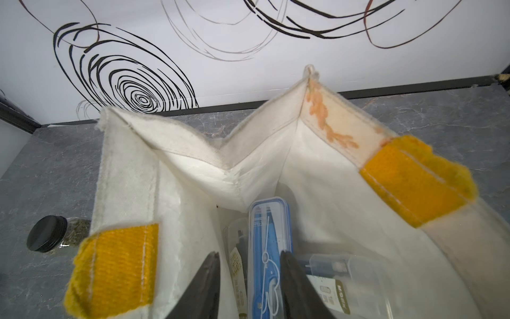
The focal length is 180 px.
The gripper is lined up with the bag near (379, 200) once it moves 8.0 cm to the right and 1.7 cm up.
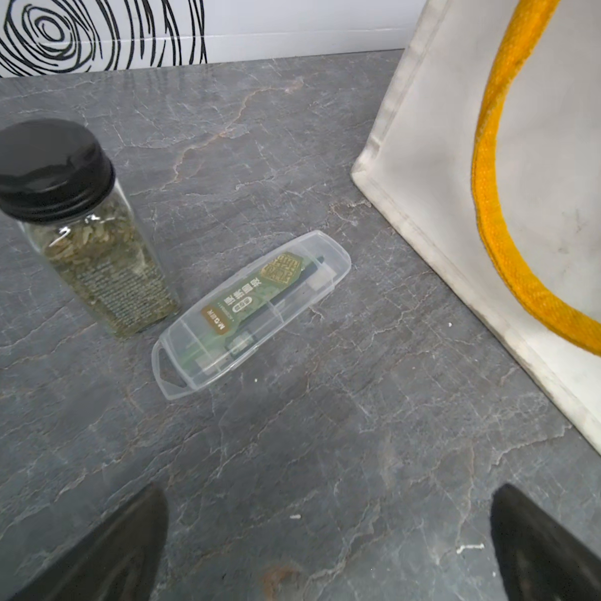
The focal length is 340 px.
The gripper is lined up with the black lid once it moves 10.8 cm to the left and 7.5 cm up.
